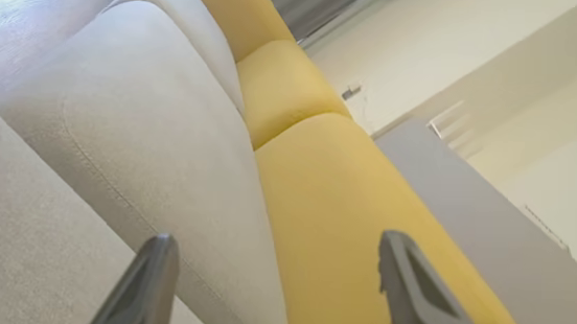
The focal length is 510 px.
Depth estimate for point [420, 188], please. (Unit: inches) Its depth is about 64.6 inches.
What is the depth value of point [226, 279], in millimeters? About 720 millimeters from the camera.
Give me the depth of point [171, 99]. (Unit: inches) It's roughly 37.1 inches from the lens.
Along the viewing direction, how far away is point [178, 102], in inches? 38.3 inches.
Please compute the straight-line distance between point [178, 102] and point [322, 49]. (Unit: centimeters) 249.1 centimeters
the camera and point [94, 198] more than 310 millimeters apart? yes
